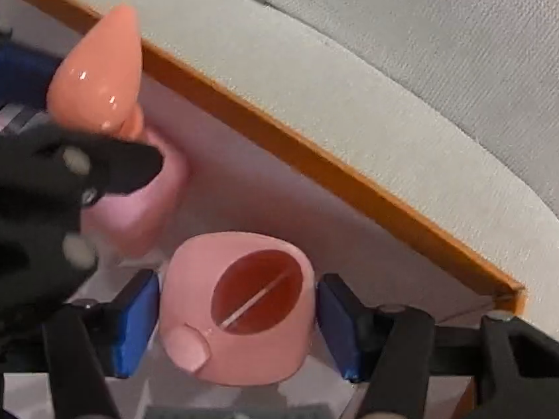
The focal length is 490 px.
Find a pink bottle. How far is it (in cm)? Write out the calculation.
Location: (239, 295)
Edge pixels: (160, 308), (314, 308)
Span in the image = 314 - 160 = 154 px
Actual span ≈ 4.2 cm
Distance = focal length * actual span / span in the image = 490 * 4.2 / 154 = 13.4 cm
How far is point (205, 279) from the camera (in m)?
0.126
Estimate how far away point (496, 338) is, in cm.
7.4
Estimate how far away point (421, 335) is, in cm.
8.2
